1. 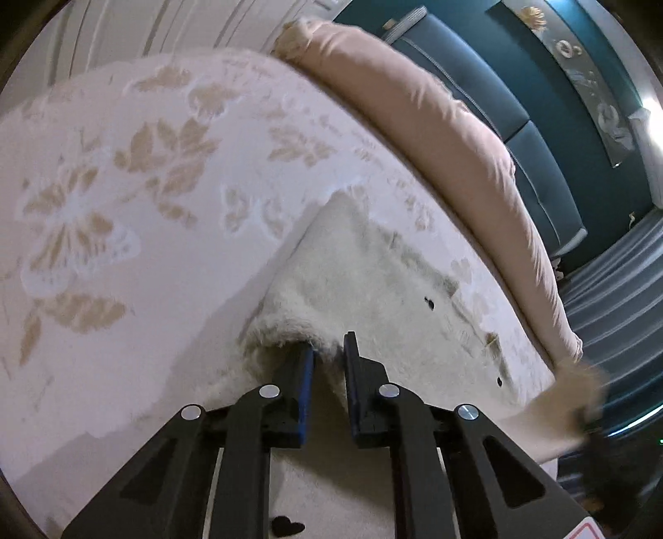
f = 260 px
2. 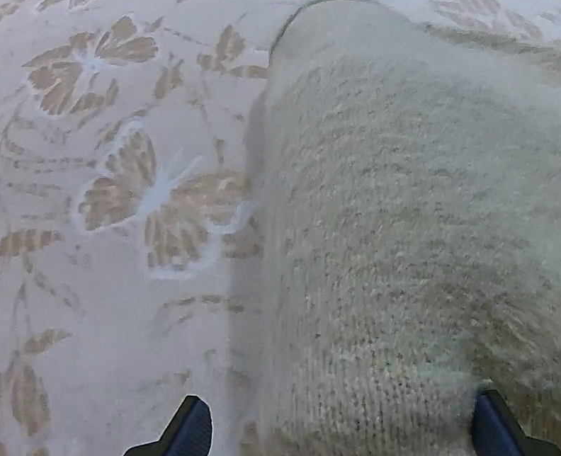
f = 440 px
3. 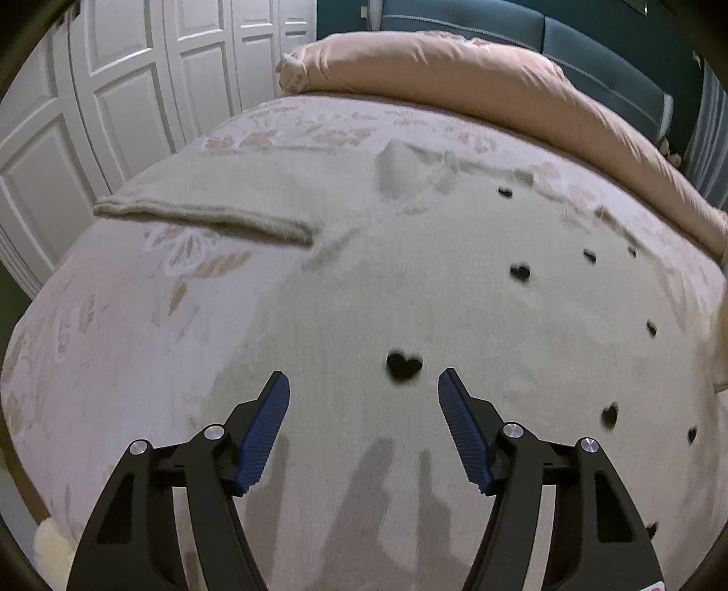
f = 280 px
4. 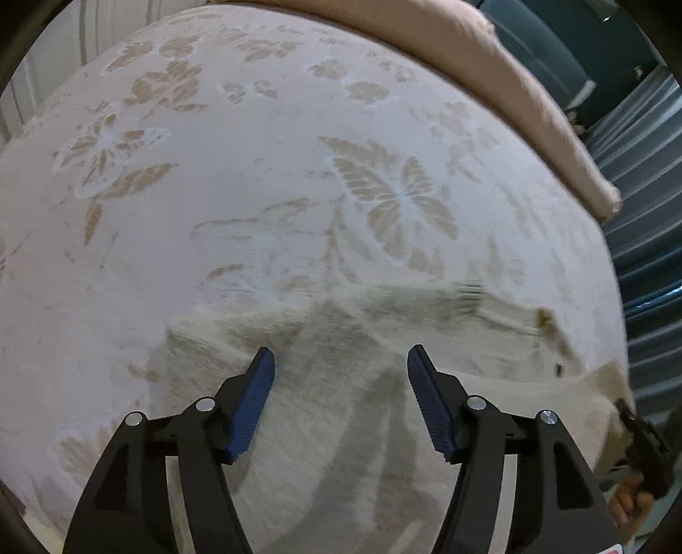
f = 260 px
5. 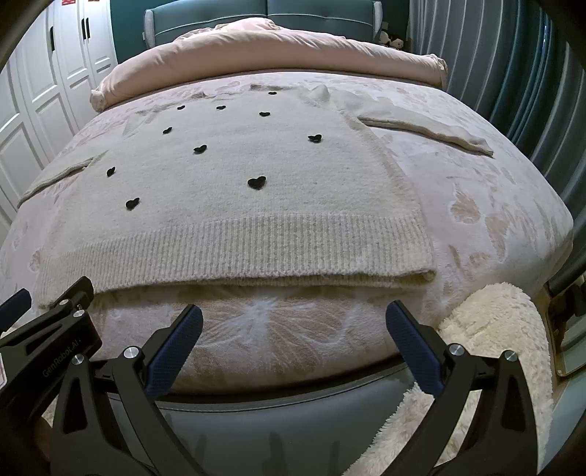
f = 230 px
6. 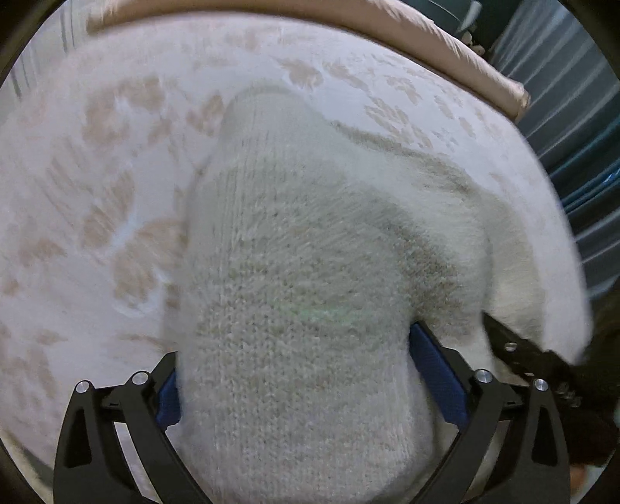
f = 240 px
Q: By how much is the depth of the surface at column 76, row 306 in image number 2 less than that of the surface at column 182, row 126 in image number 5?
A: 0.154 m
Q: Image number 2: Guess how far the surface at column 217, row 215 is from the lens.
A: 0.218 m
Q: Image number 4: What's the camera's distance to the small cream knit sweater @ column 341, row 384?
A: 0.134 m
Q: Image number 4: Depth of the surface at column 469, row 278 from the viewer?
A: 0.214 m
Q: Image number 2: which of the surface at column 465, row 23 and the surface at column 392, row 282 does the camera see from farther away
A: The surface at column 465, row 23
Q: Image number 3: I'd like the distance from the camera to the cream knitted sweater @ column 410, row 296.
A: 0.184 m
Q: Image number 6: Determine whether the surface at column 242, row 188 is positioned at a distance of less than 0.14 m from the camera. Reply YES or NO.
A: YES
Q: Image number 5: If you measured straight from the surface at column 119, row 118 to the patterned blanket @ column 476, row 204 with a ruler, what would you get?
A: 0.891 m
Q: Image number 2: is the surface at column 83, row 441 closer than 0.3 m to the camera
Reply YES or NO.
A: YES
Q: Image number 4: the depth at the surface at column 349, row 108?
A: 0.240 m
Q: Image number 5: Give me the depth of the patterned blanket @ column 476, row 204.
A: 0.247 m
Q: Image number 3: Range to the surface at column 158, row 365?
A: 0.148 m
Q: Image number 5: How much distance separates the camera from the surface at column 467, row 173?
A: 0.300 m
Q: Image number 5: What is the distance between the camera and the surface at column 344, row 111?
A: 0.366 m
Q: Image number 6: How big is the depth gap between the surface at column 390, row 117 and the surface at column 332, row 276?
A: 0.164 m
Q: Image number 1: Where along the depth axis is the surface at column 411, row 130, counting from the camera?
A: 0.506 m
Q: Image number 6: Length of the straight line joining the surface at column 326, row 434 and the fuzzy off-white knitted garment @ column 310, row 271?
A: 0.056 m
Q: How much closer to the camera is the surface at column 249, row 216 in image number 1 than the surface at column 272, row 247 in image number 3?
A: 0.029 m
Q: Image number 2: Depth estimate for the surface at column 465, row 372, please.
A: 0.104 m
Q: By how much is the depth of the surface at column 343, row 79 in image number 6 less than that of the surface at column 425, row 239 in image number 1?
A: 0.126 m
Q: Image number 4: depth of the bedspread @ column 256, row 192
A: 0.162 m
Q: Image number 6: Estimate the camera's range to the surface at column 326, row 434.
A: 0.062 m
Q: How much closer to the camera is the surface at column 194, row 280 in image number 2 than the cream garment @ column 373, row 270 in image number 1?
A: 0.049 m
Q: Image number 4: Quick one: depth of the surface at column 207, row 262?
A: 0.135 m
